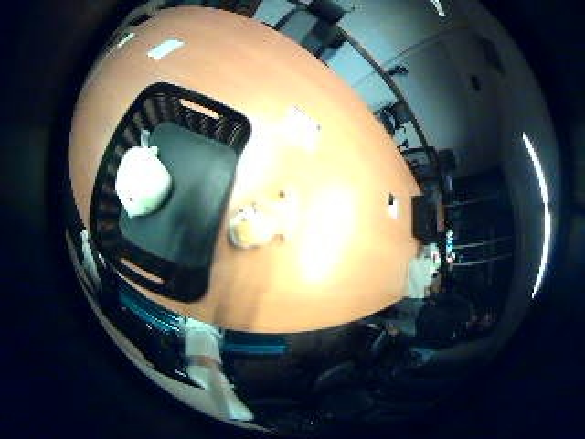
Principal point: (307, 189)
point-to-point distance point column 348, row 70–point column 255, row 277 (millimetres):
3058
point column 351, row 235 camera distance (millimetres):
555
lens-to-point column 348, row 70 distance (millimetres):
1979
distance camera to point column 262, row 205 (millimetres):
330
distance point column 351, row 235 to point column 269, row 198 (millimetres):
386
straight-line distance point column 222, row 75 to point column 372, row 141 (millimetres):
922
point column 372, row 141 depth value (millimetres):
869
